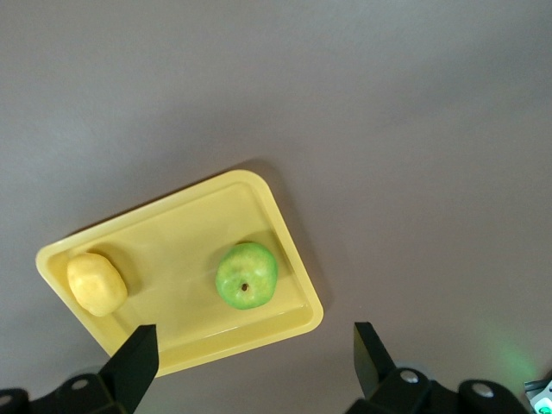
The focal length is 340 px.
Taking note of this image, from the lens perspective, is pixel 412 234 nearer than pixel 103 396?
No

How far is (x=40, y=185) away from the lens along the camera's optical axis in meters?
0.422

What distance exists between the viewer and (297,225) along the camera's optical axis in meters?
0.445

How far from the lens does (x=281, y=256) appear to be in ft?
1.505

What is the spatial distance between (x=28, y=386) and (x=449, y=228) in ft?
2.416

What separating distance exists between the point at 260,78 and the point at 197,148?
4.39 inches

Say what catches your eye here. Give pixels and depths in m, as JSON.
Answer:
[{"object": "apple", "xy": [247, 274], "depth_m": 0.396}]

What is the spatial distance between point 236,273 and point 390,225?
212mm

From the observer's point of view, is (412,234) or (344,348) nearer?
(412,234)

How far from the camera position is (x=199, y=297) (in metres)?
0.491

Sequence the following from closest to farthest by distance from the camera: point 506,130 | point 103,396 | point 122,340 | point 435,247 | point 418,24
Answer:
point 103,396 → point 418,24 → point 506,130 → point 435,247 → point 122,340

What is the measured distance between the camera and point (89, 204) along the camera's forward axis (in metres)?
0.433

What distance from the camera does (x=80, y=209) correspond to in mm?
436

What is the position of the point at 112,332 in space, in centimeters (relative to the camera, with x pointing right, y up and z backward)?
(-24.0, -18.0, -48.1)

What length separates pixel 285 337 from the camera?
1.612 feet

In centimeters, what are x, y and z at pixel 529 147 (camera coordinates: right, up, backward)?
(30.4, 7.4, -40.0)

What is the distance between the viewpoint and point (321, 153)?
1.325 feet

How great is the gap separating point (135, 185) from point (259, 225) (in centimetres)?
16.5
